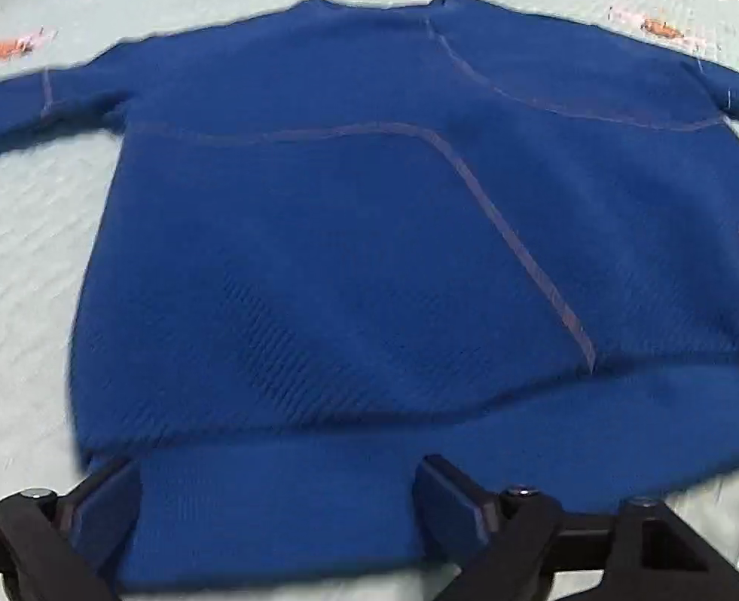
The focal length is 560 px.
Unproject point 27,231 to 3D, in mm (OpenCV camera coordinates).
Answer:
(-169, -37, 243)

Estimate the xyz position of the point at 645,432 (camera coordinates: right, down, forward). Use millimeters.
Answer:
(91, 40, 163)

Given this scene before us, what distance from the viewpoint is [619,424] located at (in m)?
0.17

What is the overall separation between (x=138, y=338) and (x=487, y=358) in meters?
0.12

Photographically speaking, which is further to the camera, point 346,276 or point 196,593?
point 346,276

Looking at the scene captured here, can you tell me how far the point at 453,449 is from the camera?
0.524 feet

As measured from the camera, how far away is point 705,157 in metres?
0.30

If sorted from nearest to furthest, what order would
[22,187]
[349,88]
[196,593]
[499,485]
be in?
1. [196,593]
2. [499,485]
3. [22,187]
4. [349,88]

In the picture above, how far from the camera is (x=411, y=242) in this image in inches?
9.00

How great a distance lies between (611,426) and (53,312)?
0.21 metres

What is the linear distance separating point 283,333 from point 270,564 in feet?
0.26

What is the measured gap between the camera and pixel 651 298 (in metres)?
0.21

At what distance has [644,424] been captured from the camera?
0.543ft

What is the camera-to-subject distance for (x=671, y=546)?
83mm

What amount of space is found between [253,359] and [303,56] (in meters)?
0.29

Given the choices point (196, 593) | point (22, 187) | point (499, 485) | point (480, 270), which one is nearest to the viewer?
point (196, 593)

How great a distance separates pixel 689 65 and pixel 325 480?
44.1 centimetres

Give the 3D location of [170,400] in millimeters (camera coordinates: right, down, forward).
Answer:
(-62, 32, 167)

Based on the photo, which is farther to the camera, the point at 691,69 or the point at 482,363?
the point at 691,69

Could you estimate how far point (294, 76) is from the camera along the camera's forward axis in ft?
1.18

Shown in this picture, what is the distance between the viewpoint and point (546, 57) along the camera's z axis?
0.40 m

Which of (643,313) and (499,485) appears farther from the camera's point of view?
(643,313)

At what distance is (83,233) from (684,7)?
92.9cm
